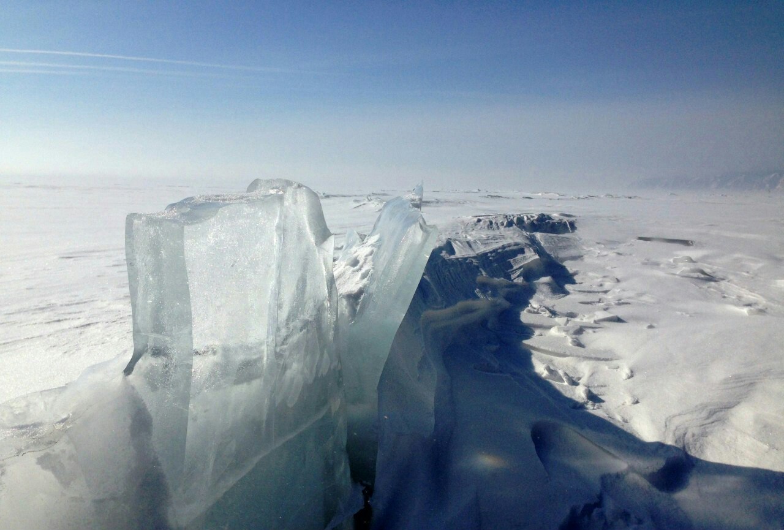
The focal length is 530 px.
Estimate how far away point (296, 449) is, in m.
1.418
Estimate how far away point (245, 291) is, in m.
1.359
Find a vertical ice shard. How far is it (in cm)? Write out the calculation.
Pixel: (375, 313)
Edges: (353, 475), (396, 198)
Size in the image = √((396 − 353)² + (475 − 198)²) = 280 px
Physical size ≈ 95.0 cm
Distance = focal length × physical size ÷ size in the image = 530 × 95.0 ÷ 280 = 179.8 cm
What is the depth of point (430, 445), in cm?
162.0
